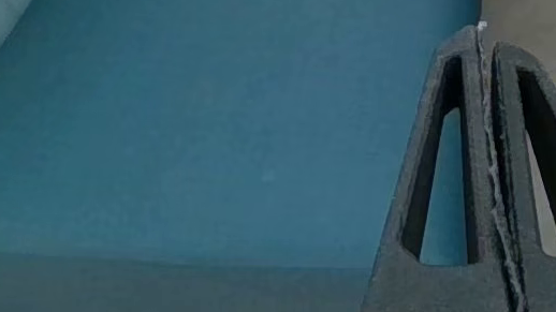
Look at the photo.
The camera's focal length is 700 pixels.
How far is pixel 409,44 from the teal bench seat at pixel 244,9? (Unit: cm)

19.0

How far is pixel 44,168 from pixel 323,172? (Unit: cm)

25.4

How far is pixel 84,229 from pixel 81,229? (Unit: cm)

0.3

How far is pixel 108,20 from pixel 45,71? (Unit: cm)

8.4

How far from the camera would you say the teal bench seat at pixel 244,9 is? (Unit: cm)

77.3

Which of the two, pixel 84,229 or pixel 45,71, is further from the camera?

pixel 45,71

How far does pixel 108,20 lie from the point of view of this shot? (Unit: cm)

80.0

